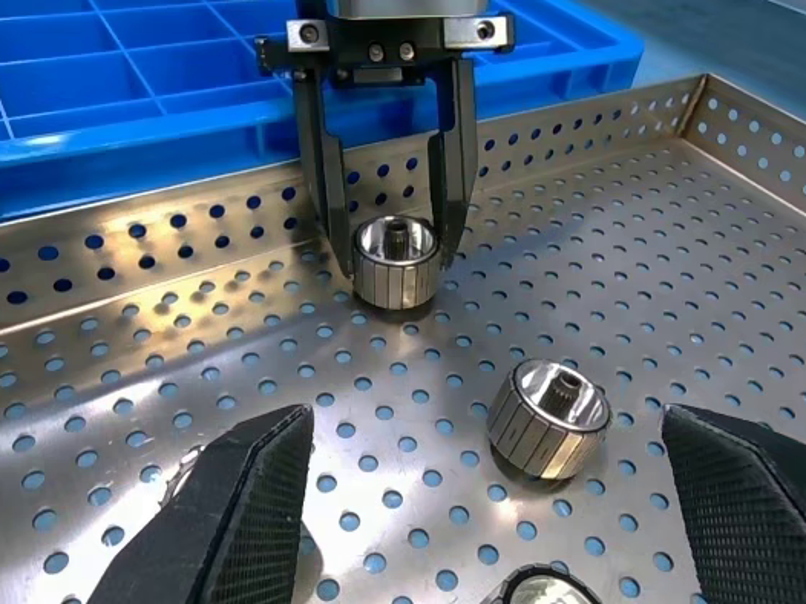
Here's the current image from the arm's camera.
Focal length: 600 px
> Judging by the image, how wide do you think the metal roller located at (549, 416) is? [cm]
3.5 cm.
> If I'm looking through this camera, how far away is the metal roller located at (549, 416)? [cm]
18.4 cm.
